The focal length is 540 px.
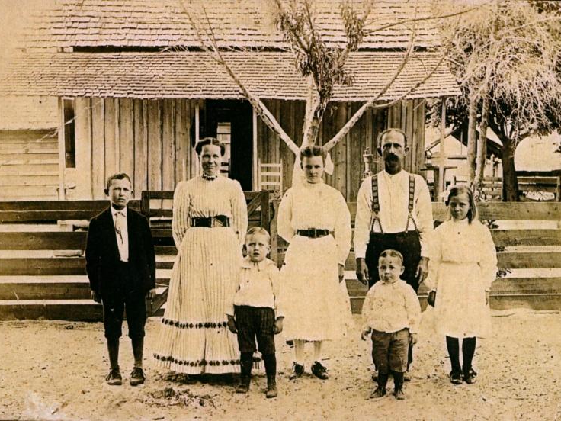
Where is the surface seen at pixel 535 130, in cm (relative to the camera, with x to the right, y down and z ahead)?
(535, -167, 1124)

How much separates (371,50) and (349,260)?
17.4ft

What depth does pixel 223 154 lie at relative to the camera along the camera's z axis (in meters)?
4.20

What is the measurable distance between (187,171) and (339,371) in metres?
6.58

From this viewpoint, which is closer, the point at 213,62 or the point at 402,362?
the point at 402,362

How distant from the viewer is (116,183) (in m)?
3.95

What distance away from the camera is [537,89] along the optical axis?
9.11 metres

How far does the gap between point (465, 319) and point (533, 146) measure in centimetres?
1442

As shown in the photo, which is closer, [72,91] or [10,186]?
[72,91]

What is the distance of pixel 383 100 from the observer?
9.17m

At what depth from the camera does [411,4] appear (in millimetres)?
6693

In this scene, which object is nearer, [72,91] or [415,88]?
[415,88]

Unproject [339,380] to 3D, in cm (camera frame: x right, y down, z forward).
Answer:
(46, 132, 419)

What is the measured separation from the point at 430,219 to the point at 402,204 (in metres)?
0.24

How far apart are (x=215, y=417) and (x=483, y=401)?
1.92 meters

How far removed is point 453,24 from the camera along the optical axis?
9022mm

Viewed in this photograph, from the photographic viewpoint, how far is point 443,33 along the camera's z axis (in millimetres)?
9164

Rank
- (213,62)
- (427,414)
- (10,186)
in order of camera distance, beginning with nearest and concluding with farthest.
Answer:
(427,414) → (213,62) → (10,186)

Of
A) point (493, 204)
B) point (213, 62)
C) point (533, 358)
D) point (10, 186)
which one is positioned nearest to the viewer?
point (533, 358)

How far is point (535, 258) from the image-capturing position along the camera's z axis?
19.1 ft

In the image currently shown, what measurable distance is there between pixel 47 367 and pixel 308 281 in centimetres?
229

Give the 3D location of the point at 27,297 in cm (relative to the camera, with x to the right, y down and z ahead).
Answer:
(-263, 90, 560)

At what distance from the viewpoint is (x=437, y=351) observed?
15.9 ft
